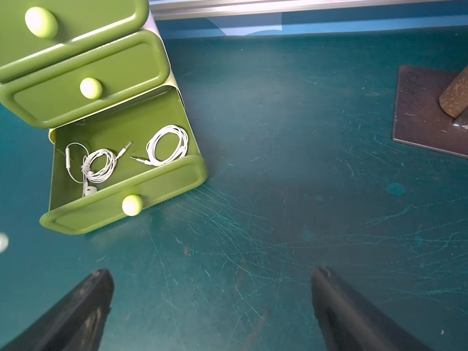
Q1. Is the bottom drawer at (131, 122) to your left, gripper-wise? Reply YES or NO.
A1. YES

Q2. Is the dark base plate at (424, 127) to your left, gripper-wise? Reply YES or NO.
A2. NO

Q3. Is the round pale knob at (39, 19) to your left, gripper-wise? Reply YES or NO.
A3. YES

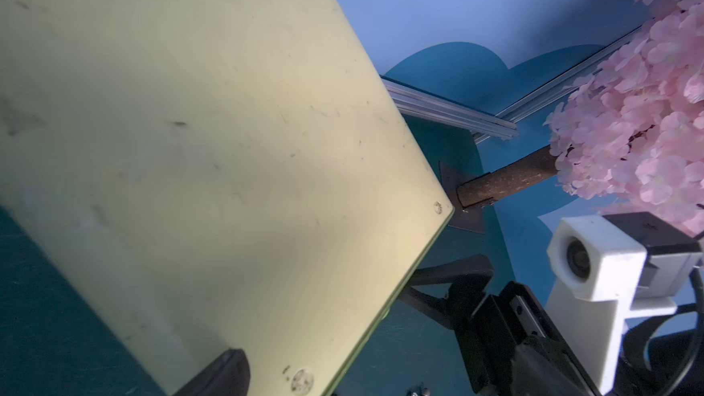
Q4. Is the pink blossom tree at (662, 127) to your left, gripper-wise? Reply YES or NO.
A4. NO

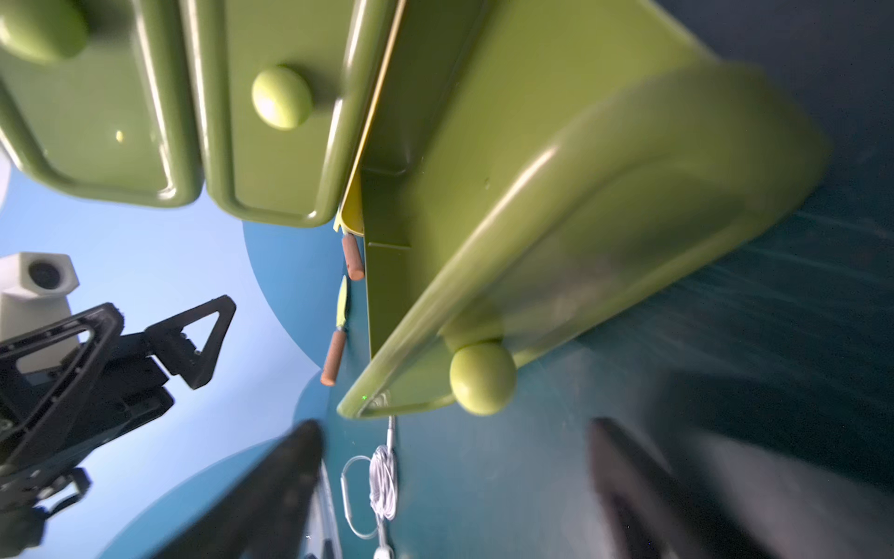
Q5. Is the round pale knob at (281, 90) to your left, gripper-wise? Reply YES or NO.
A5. YES

